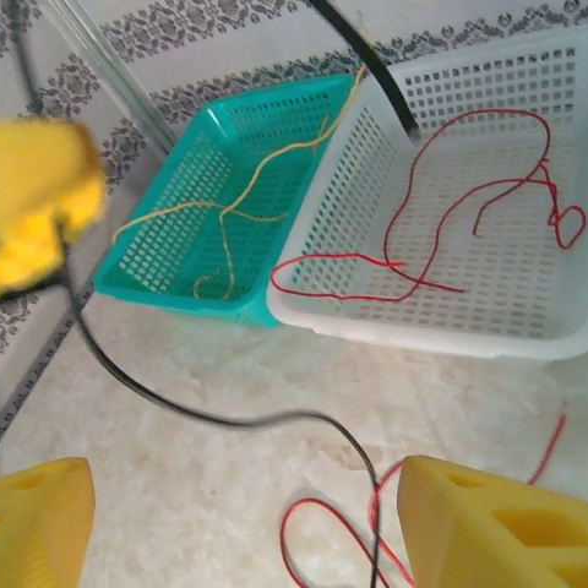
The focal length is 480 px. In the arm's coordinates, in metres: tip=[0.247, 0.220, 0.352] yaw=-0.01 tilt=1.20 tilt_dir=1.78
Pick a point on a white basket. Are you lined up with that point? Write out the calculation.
White basket: at (426, 332)
Where the gripper would land if it went straight down: below the image
Offset right in the image ≈ 0.024 m
Offset up in the image ≈ 0.173 m
Image right, in the arm's axes = (cos(yaw), sin(yaw)) = (cos(-0.01), sin(-0.01)) = (1.000, -0.010)
Image up, in the arm's axes = (-sin(yaw), cos(yaw)) = (0.010, 1.000)
Move = offset right × image right + offset up × image up = 0.024 × (1.000, -0.010) + 0.173 × (0.010, 1.000) = (0.026, 0.173) m
New position = tip + move = (0.247, 0.220) + (0.026, 0.173) = (0.273, 0.393) m
Distance to move = √(0.026² + 0.173²) = 0.175 m
Lined up (within 0.02 m)? 0.175 ≥ 0.02, so no
